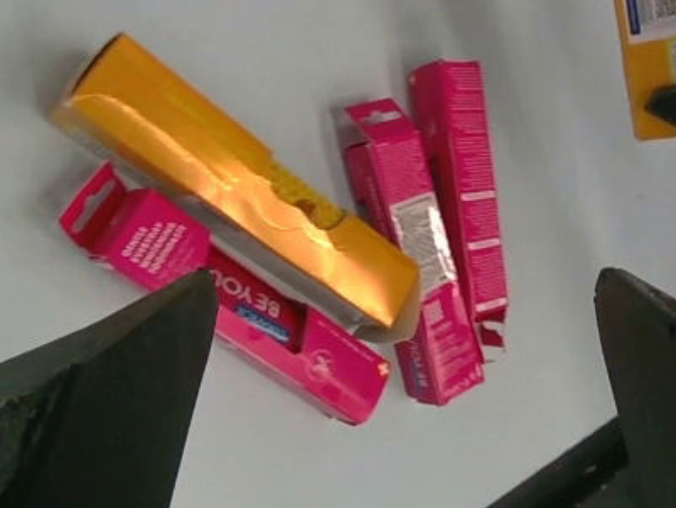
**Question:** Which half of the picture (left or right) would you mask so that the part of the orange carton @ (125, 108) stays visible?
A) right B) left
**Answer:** A

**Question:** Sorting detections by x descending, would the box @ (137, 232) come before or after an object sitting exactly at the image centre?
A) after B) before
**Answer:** A

